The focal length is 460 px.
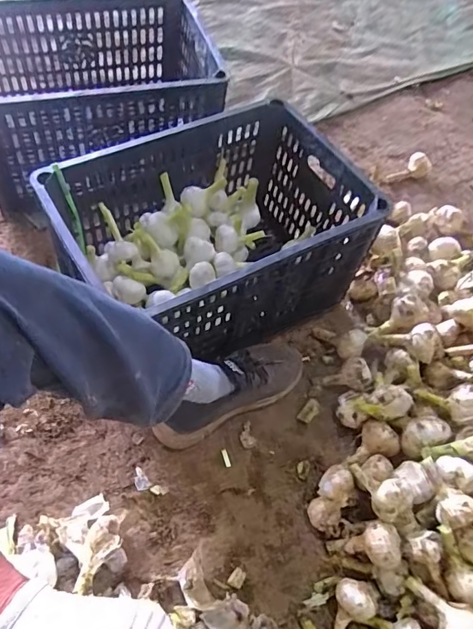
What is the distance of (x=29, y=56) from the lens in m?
0.93

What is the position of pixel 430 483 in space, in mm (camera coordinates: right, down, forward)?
(251, 227, 604)

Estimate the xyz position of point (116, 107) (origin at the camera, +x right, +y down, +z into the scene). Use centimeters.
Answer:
(-20.6, -33.8, 78.8)

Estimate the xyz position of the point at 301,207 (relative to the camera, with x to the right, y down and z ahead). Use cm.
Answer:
(10.8, -18.0, 85.0)

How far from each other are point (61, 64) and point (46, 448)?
775 millimetres

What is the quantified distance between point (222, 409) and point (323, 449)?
179 mm

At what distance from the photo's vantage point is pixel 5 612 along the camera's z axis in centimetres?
22.0

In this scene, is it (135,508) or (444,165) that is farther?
(444,165)

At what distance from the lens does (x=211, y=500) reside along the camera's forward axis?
2.118 ft

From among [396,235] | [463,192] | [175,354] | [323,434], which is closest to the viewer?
[175,354]

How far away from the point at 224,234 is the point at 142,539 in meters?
0.50

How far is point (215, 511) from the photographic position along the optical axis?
2.093ft

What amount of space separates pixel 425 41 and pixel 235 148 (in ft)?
3.00

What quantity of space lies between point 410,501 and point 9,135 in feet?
2.67

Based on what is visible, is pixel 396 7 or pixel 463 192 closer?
pixel 463 192

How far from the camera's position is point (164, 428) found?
64.9 centimetres

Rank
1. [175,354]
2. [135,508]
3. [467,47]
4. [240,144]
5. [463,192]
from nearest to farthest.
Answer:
[175,354] < [135,508] < [240,144] < [463,192] < [467,47]

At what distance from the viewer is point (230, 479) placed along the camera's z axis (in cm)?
66.5

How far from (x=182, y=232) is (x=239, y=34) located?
77.7 cm

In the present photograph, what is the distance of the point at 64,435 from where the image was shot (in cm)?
65.9

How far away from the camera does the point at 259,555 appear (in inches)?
24.10

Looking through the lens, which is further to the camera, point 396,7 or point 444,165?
point 396,7

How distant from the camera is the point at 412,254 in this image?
3.036 ft
